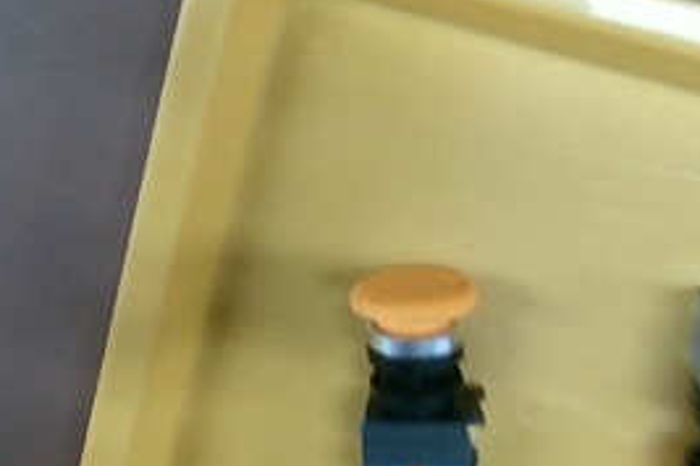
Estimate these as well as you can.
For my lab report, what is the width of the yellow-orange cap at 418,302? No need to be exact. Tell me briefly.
About 37 millimetres across.
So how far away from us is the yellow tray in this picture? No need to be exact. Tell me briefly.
Its depth is about 314 millimetres.
